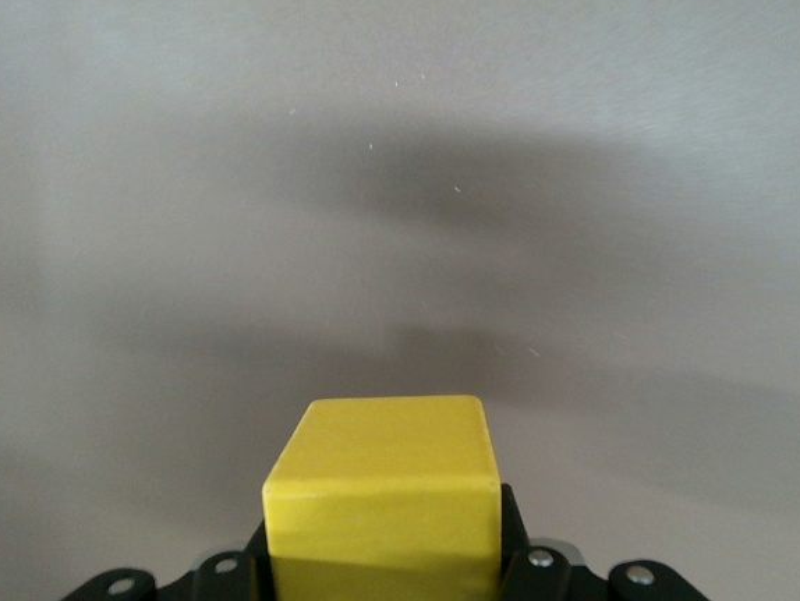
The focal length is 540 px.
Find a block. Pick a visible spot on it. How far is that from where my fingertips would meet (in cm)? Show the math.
Where the fingertips would meet: pixel (397, 511), depth ~ 16.4 cm
Block: pixel (381, 492), depth ~ 11.2 cm
Ahead = object depth - fingertip depth = 11.2 - 16.4 = -5.2 cm
Right of the fingertips ~ 0.0 cm
Down from the fingertips ~ -2.3 cm
Straight-line distance = sqrt(ahead**2 + right**2 + down**2) = sqrt((-5.2)**2 + 0.0**2 + (-2.3)**2) = 5.7 cm
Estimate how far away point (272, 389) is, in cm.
29.6
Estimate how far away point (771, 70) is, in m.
0.200
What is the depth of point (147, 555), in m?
0.359
